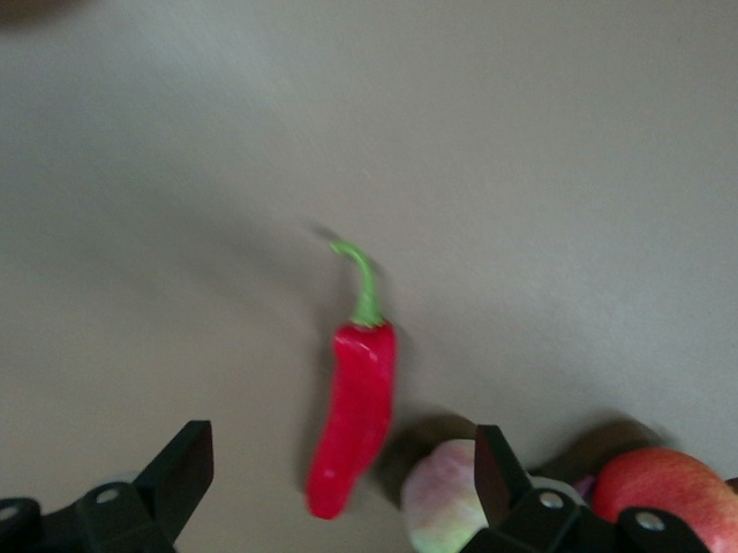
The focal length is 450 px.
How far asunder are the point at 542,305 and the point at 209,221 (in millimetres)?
206

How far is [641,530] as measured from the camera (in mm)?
93

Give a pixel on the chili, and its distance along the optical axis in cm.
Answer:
[356, 421], 24.8 cm

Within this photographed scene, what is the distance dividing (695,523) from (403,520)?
0.166 meters

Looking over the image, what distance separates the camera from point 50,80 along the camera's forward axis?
0.821ft

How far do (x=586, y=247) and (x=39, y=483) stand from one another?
378 mm

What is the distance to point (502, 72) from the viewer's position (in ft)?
0.816

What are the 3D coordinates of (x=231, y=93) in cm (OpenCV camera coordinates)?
(-8.0, -10.6, 25.2)

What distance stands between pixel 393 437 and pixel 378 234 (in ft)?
0.426

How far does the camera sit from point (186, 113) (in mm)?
254

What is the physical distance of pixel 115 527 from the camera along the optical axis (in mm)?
93

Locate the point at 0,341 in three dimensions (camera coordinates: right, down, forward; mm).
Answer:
(-231, 37, 275)

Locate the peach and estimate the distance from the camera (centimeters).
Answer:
(443, 508), 23.2 centimeters

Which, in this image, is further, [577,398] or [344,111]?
[577,398]

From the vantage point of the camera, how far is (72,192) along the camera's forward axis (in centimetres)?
26.0

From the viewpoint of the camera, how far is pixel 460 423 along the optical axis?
28.3 centimetres

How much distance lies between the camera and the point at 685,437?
28.4 cm

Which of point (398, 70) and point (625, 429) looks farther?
point (625, 429)
